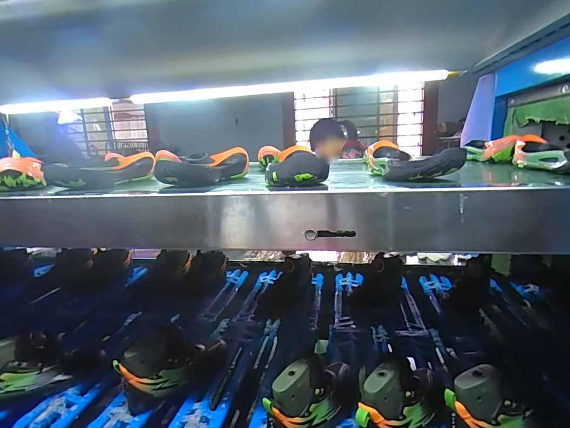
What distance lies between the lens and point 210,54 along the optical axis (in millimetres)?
928

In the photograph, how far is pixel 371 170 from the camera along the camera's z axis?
629mm

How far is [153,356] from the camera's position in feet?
2.028

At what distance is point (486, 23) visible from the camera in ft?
2.588

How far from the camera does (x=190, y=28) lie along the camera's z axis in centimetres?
78.3

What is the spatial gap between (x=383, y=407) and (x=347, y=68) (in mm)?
969

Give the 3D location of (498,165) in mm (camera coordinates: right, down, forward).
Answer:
(496, -112, 753)

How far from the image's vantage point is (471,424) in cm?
47.4

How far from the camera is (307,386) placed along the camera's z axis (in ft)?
1.736

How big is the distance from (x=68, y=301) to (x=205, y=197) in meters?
1.026

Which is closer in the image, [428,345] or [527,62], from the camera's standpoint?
[428,345]

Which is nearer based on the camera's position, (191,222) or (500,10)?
(191,222)

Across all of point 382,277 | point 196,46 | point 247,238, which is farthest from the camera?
point 382,277

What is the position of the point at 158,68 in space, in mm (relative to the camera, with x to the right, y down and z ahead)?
(-416, -479, 1070)

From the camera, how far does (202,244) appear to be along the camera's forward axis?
1.495 feet

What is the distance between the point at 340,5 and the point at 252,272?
0.980 m

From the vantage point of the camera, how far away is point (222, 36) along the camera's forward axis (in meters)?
0.800

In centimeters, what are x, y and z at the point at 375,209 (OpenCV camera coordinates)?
(11.3, -0.6, 40.4)

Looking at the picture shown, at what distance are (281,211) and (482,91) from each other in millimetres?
1142

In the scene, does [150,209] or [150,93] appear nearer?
[150,209]

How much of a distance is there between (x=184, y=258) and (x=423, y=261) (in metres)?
0.914

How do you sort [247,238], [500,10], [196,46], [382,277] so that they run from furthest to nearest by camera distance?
[382,277] > [196,46] > [500,10] > [247,238]

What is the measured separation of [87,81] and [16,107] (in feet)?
1.660
